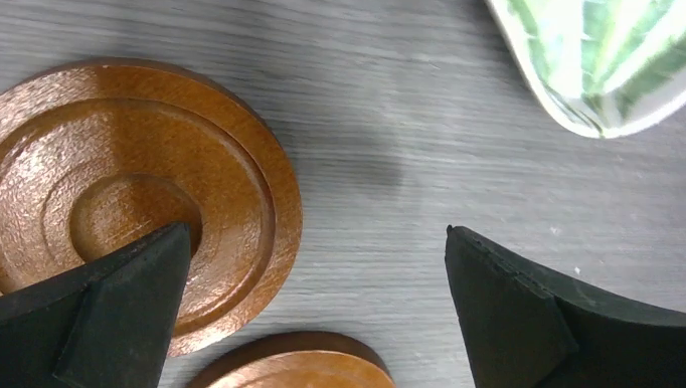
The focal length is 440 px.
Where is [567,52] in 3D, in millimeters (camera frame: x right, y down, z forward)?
(82, -52, 161)

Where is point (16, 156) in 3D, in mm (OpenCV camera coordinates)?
(-95, -11, 121)

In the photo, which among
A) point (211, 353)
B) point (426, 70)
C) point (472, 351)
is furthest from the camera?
point (211, 353)

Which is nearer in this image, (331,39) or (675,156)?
(331,39)

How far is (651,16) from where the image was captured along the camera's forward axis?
164 millimetres

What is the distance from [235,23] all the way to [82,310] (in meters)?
0.089

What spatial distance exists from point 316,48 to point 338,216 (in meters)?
0.064

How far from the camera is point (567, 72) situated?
165 millimetres

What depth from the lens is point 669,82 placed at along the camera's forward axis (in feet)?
0.550

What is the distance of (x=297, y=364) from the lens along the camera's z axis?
7.29 inches

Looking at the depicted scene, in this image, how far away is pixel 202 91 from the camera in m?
0.129

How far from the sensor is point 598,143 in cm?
19.0

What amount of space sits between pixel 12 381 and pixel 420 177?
0.139 meters

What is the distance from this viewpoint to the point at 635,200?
0.212 m

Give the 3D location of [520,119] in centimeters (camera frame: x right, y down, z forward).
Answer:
(7.0, -3.0, 17.3)

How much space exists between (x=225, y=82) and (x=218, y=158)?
0.024 metres

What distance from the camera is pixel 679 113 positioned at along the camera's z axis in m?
0.195

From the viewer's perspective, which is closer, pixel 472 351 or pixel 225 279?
pixel 472 351

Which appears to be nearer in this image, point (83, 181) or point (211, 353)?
point (83, 181)

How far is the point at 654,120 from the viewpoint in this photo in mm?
165

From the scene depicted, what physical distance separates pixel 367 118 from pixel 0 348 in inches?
4.75

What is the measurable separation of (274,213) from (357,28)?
0.068m

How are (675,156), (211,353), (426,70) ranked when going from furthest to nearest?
(675,156) > (211,353) > (426,70)
